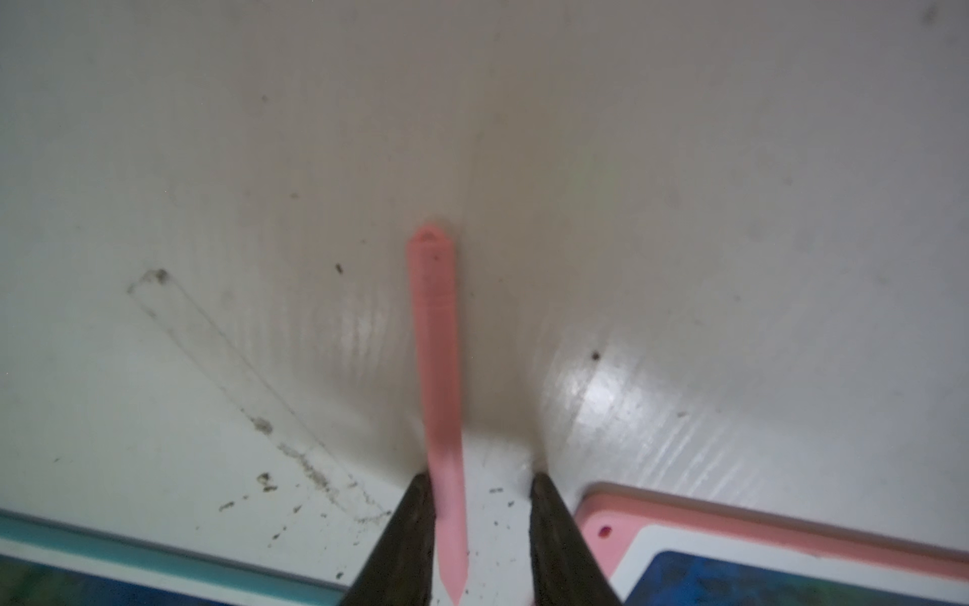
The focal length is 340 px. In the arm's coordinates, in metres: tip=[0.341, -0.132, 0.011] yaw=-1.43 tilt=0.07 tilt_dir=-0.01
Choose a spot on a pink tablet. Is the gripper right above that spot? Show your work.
Pink tablet: pixel (678, 552)
Going straight down, the gripper lands at: (483, 486)
Offset right in the picture ≈ 0.056 m
Offset up in the picture ≈ -0.018 m
Picture right, in the arm's axes = (cos(yaw), sin(yaw)) = (cos(-1.43), sin(-1.43)) = (0.140, -0.990)
Picture up, in the arm's axes = (-sin(yaw), cos(yaw)) = (0.990, 0.140)
Move = offset right × picture right + offset up × picture up = 0.056 × (0.140, -0.990) + (-0.018) × (0.990, 0.140) = (-0.010, -0.058) m
Target = tip + move = (0.341, -0.132) + (-0.010, -0.058) = (0.331, -0.190) m
Distance to move = √((-0.010)² + (-0.058)²) = 0.059 m
Lined up (within 0.02 m)? 0.059 ≥ 0.02, so no
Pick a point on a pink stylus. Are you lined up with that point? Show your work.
Pink stylus: pixel (429, 247)
Going straight down, the gripper lands at: (483, 486)
Offset right in the picture ≈ -0.012 m
Offset up in the picture ≈ 0.067 m
Picture right, in the arm's axes = (cos(yaw), sin(yaw)) = (cos(-1.43), sin(-1.43)) = (0.140, -0.990)
Picture up, in the arm's axes = (-sin(yaw), cos(yaw)) = (0.990, 0.140)
Move = offset right × picture right + offset up × picture up = -0.012 × (0.140, -0.990) + 0.067 × (0.990, 0.140) = (0.065, 0.021) m
Target = tip + move = (0.341, -0.132) + (0.065, 0.021) = (0.406, -0.111) m
Distance to move = √(0.065² + 0.021²) = 0.068 m
Lined up (within 0.02 m)? 0.068 ≥ 0.02, so no
